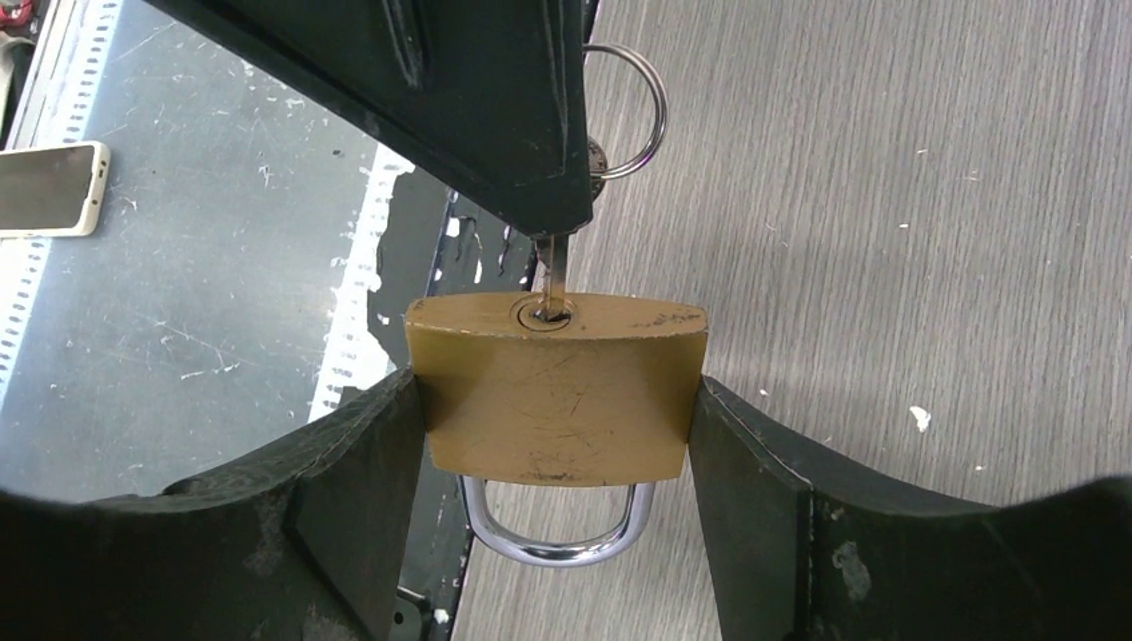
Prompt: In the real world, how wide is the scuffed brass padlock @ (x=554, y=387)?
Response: 6.4 centimeters

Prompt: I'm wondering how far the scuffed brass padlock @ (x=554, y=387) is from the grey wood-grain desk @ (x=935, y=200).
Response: 21.2 centimeters

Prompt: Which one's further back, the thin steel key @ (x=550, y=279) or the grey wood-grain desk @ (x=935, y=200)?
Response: The grey wood-grain desk

